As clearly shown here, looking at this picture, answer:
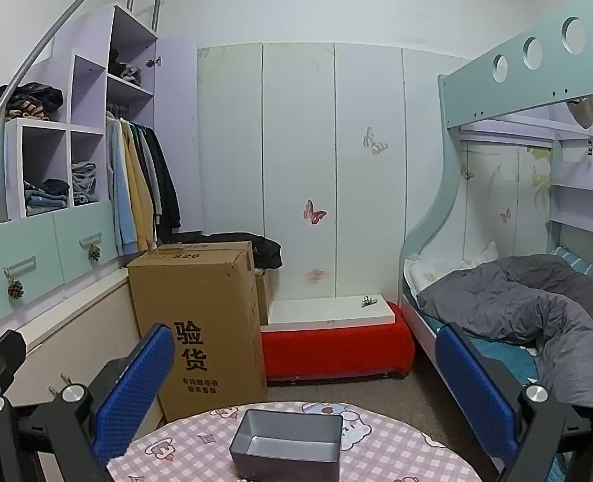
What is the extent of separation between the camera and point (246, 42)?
1.557 meters

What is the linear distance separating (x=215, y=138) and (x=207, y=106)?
19.0 centimetres

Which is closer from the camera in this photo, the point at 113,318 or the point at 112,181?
the point at 113,318

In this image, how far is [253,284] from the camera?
130.6cm

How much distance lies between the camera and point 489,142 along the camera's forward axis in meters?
1.624

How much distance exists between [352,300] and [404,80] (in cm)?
127.4

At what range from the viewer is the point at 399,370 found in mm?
1563

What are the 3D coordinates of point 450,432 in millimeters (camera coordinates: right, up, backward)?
(669, -846, -1127)

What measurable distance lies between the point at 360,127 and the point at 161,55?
1.177 meters

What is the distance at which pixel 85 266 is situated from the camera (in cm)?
97.7

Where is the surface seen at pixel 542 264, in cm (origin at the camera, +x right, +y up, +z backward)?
(128.9, -13.0, -134.0)

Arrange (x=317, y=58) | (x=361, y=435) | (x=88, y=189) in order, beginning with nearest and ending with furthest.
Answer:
1. (x=361, y=435)
2. (x=88, y=189)
3. (x=317, y=58)

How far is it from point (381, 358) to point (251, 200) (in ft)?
3.521

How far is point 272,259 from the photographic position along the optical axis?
155.4 cm

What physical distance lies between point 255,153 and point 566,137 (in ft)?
6.531

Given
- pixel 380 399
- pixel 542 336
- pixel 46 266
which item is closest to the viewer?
pixel 46 266

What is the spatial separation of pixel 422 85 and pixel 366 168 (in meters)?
0.601

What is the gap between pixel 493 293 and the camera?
4.244ft

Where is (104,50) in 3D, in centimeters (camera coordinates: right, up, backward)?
(-81.7, 79.5, -101.7)

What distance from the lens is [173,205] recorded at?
5.063ft

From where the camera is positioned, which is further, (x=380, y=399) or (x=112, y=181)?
(x=380, y=399)

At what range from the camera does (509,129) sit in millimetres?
1567

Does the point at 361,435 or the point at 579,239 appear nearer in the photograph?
the point at 361,435
